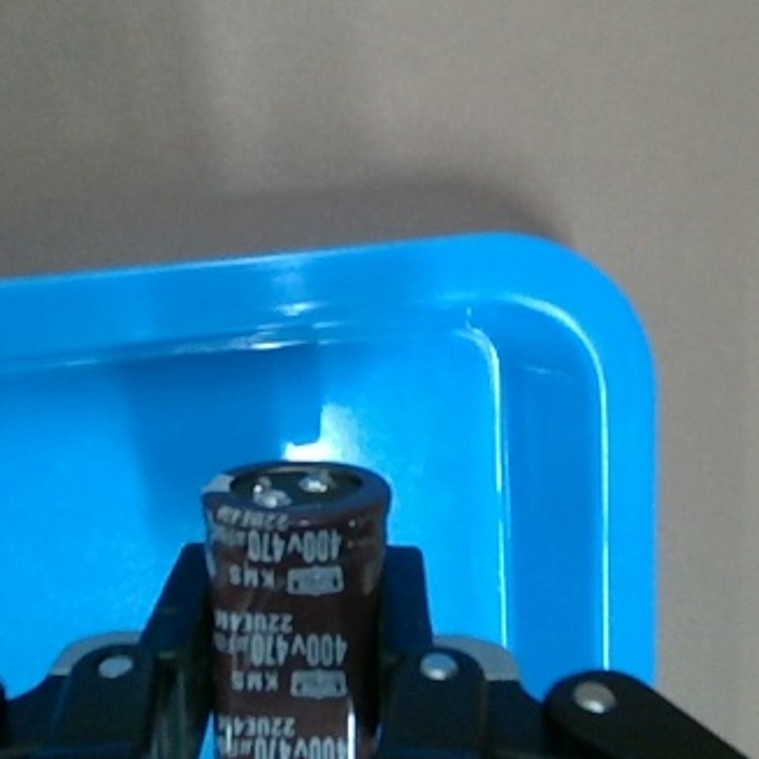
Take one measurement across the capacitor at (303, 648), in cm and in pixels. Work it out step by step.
Actual size ~ 2.4 cm
Opposite edges: (214, 648), (374, 648)
Size in the image = 374 - 214 = 160 px
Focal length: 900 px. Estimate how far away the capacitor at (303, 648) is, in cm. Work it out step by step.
Distance = focal length * actual size / size in the image = 900 * 2.4 / 160 = 13.5 cm
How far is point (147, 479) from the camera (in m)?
0.198
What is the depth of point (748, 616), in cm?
24.1
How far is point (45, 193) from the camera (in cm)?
18.6
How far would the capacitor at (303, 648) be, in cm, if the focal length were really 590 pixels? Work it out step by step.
Distance = focal length * actual size / size in the image = 590 * 2.4 / 160 = 8.8 cm
